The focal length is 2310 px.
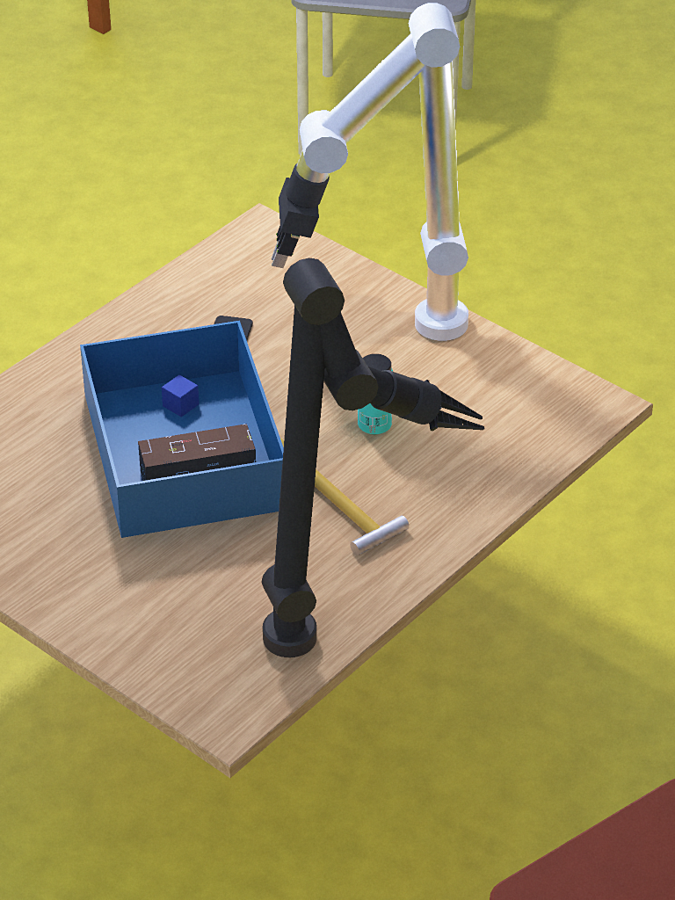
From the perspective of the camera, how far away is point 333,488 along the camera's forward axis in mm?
4093

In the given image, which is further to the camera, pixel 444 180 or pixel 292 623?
pixel 444 180

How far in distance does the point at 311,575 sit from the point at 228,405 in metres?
0.473

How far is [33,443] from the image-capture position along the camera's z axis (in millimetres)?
4223

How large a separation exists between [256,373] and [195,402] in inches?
6.43

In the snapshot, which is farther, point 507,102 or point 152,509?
point 507,102

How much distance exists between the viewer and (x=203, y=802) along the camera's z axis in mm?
4363

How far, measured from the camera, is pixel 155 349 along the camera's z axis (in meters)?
4.289

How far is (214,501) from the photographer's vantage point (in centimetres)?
403.2

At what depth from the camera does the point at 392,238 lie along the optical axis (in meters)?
5.705

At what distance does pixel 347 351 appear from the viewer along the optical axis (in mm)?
3445

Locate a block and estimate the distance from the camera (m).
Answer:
(180, 395), 4.244 m

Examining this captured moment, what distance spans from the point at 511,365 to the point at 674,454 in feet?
2.760

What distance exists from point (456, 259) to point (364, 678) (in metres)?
0.874

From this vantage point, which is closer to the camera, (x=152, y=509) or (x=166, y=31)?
(x=152, y=509)

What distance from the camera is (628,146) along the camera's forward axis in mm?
6006

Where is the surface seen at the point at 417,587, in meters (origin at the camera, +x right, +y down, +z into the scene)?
(0.137, 0.235, 3.943)

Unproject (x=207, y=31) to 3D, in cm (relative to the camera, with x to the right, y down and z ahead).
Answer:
(-36.1, -116.7, 643.4)
